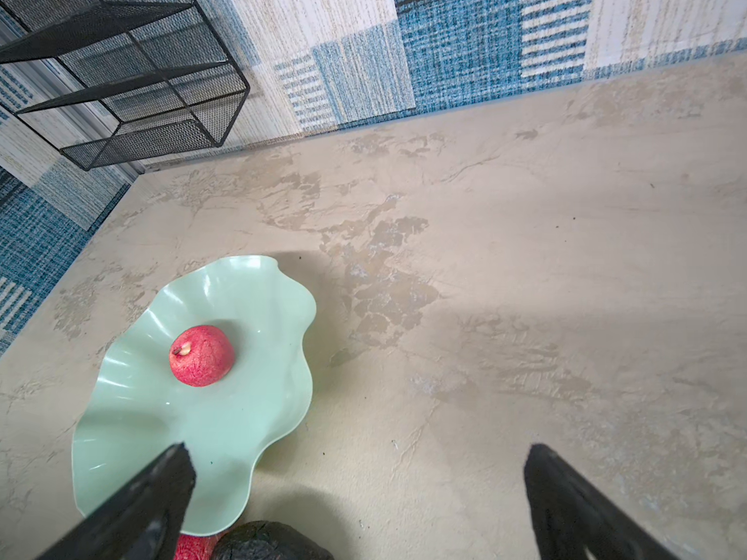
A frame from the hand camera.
State the position of the red apple relative to the fingertips of the gripper as x, y, z values in millimetres, with the camera axes being x right, y down, z forward.
Answer: (-145, 20, 222)
